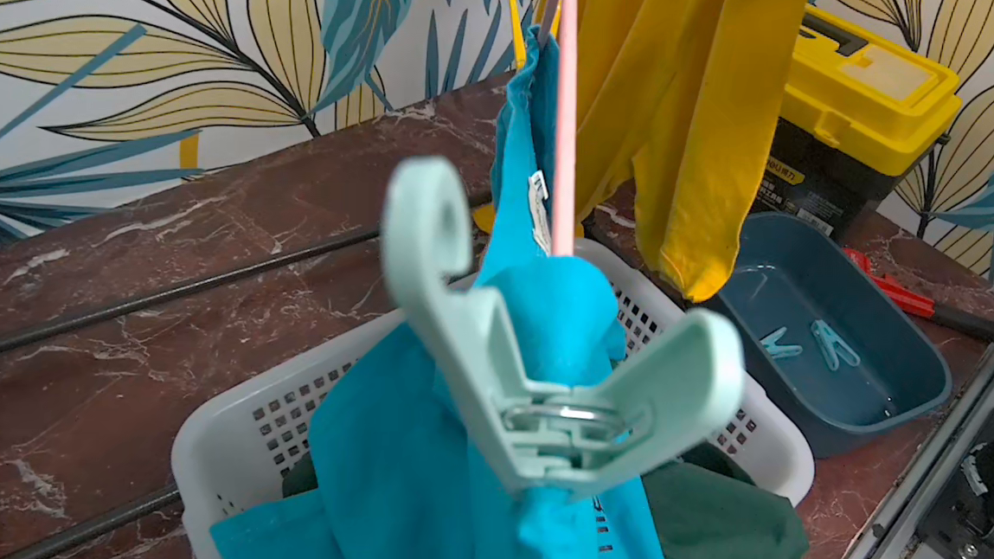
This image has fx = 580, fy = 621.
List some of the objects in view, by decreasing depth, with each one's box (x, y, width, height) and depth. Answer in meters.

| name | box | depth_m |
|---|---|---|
| blue plastic basin | [708, 212, 244, 247] | 0.653 |
| yellow toolbox | [757, 7, 204, 228] | 0.574 |

